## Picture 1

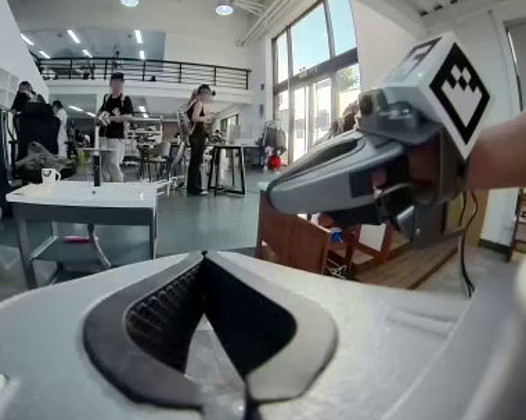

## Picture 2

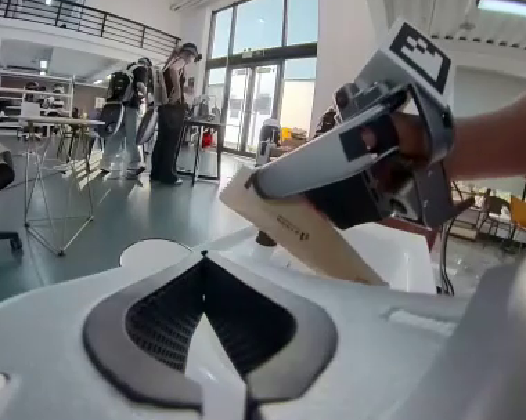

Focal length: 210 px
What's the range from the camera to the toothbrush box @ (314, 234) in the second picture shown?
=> 16 cm
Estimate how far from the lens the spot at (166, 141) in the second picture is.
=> 195 cm
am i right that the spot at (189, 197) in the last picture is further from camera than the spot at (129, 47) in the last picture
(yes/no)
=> no
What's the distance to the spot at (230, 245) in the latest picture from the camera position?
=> 42 cm
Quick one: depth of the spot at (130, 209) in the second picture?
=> 143 cm
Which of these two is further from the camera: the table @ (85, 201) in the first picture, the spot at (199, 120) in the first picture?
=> the spot at (199, 120) in the first picture
